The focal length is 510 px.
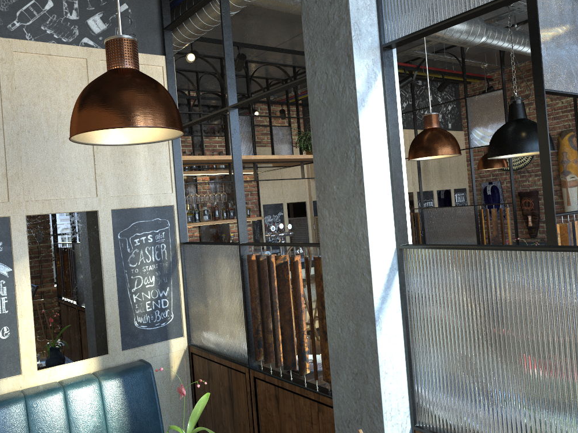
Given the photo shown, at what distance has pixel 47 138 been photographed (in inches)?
97.7

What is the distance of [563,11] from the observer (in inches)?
118

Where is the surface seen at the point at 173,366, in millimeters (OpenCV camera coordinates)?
(-662, 859, 2887)

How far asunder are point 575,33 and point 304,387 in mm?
2561

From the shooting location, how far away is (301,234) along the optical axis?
26.9ft

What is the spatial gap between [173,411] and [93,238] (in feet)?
3.60

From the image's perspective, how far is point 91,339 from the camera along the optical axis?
2.60 metres

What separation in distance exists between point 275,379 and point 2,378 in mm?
1300

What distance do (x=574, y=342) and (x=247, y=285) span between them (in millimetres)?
1438

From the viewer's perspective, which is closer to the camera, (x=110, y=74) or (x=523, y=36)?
(x=110, y=74)

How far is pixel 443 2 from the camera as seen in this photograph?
1538 millimetres

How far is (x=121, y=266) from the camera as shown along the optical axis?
2708mm

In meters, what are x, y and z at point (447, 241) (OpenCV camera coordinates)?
(1.93, 0.31, 6.46)

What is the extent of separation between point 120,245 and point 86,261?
8.0 inches

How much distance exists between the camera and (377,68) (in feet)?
5.58

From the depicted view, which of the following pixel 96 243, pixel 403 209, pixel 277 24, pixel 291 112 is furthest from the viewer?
pixel 291 112

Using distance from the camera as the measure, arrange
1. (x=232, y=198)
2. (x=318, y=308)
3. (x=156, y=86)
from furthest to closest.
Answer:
(x=232, y=198) → (x=318, y=308) → (x=156, y=86)

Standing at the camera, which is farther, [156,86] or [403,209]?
[403,209]

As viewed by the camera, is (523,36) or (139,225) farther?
(523,36)

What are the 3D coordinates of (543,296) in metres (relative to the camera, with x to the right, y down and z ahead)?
(0.66, 0.21, 1.39)

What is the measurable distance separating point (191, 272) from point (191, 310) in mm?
225

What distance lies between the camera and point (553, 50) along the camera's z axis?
2.91m

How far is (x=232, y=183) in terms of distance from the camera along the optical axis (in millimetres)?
7386
